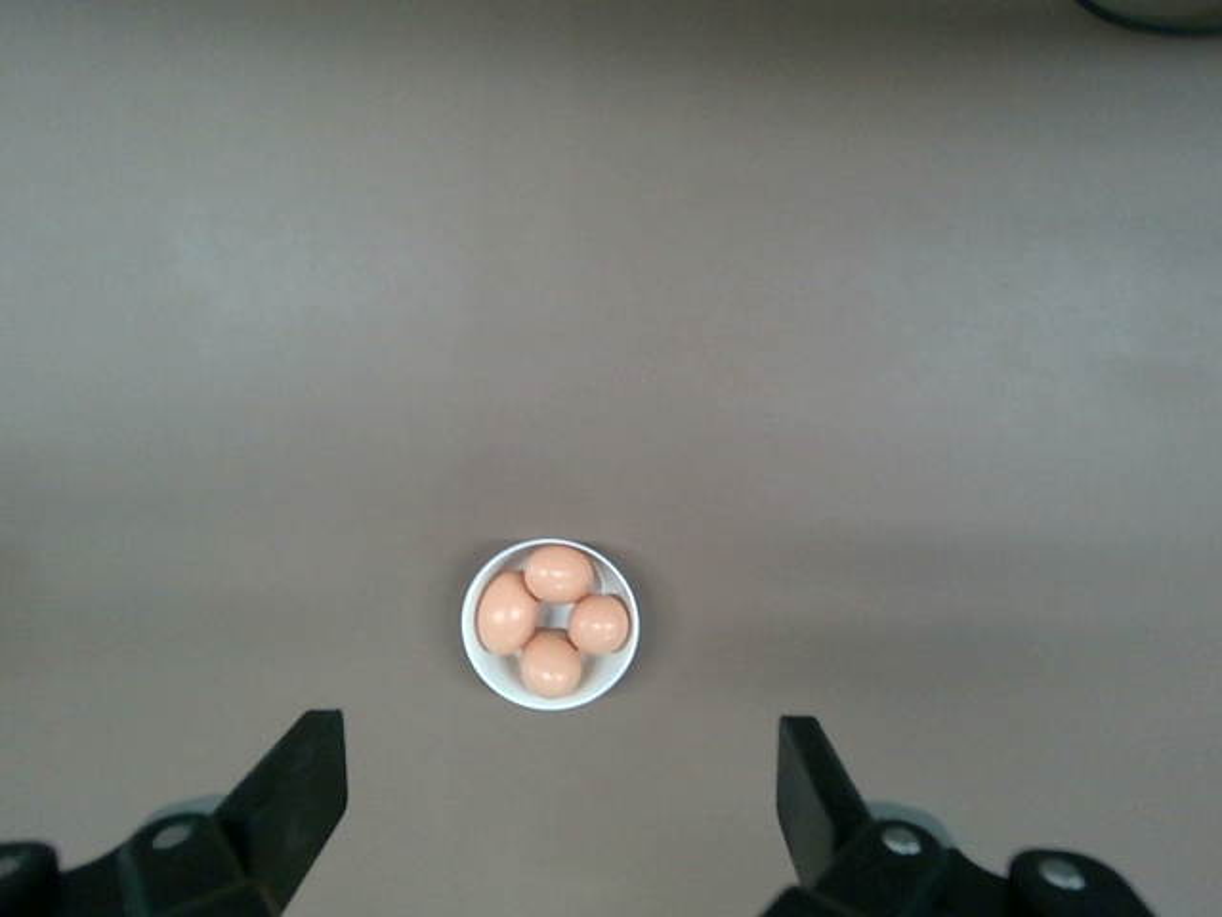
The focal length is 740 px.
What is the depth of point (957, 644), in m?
0.55
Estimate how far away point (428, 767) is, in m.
0.56
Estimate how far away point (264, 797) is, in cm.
11.6
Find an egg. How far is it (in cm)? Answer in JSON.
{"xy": [506, 616], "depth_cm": 50.0}
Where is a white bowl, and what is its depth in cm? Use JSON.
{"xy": [499, 669], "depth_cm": 51.3}
